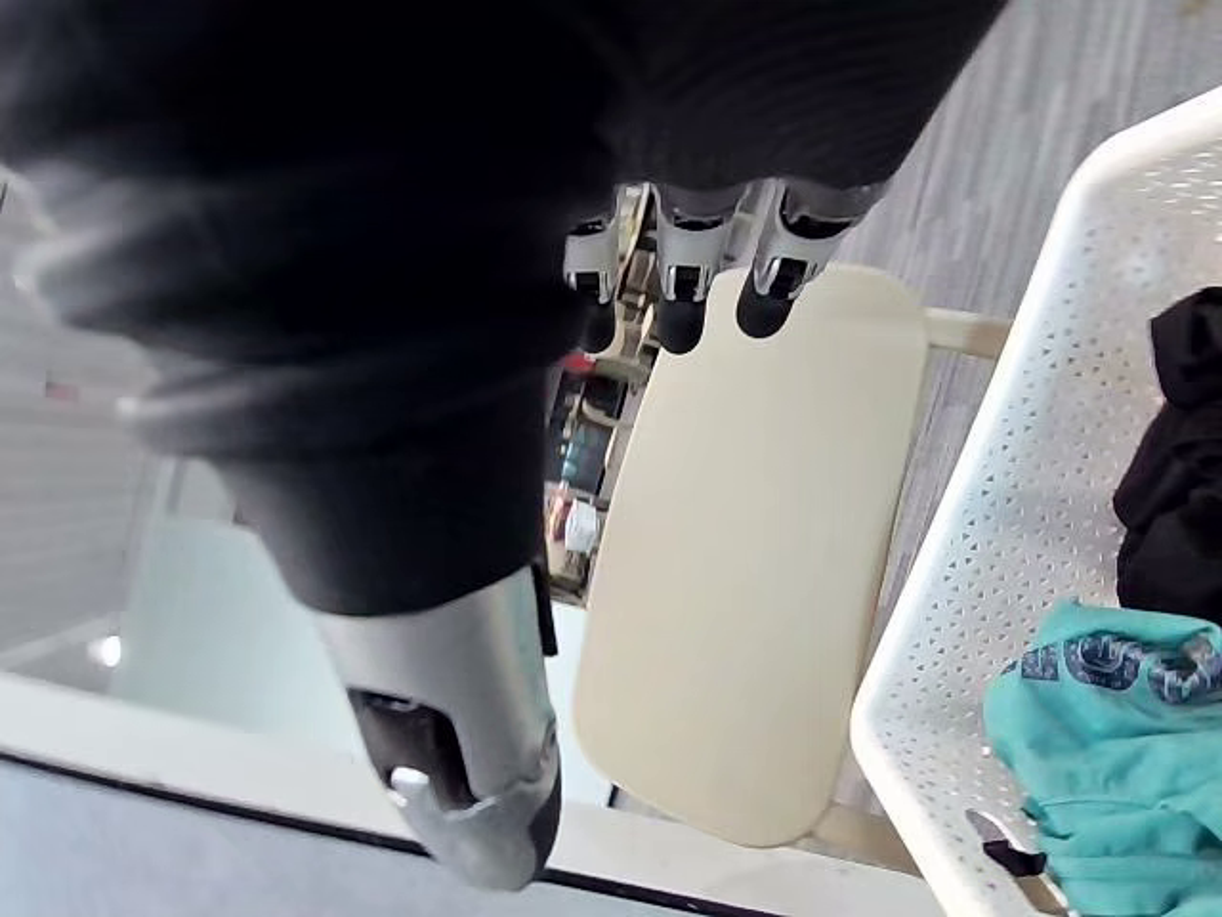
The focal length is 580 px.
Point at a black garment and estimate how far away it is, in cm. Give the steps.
Pixel: (1177, 461)
Opposite edges: (1167, 310), (1167, 612)
Apparent size = 612 - 310 = 302 px
Real size ~ 15.3 cm
Distance from the camera = focal length * real size / apparent size = 580 * 15.3 / 302 = 29.4 cm
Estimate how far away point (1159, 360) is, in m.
0.274
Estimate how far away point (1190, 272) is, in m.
0.274
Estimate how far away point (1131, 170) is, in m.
0.249
